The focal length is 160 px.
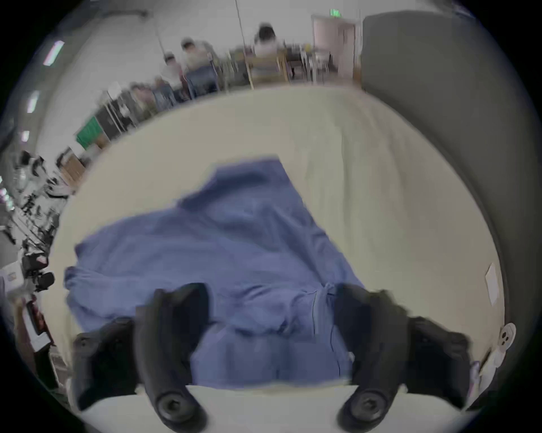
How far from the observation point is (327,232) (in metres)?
0.214

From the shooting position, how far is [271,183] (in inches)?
10.37

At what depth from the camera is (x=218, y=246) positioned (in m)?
0.225

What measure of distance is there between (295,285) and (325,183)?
175mm

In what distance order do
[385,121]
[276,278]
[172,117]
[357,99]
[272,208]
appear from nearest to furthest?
1. [276,278]
2. [272,208]
3. [385,121]
4. [357,99]
5. [172,117]

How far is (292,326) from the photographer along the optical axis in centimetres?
14.8

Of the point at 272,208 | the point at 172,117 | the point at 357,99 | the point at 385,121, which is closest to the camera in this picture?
the point at 272,208

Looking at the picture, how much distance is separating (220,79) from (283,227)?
3114 millimetres

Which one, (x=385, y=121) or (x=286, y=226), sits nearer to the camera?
(x=286, y=226)

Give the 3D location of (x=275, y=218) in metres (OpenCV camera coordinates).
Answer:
(0.006, 0.003, 0.231)

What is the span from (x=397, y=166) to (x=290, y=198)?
25.8cm

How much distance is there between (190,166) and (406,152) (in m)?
0.555

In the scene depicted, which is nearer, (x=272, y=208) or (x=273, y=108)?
(x=272, y=208)

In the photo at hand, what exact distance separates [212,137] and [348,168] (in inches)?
15.24

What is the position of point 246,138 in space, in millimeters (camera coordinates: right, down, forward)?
(-65, -205, 386)

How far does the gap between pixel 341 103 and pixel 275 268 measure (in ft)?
2.208

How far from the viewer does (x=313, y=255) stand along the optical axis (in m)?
0.197

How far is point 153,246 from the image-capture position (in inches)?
9.14

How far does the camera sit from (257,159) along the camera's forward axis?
0.325 m

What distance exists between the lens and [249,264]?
207mm

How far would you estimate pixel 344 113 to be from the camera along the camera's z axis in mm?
435

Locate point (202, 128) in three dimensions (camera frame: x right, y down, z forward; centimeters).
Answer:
(-25.2, -32.5, 49.6)
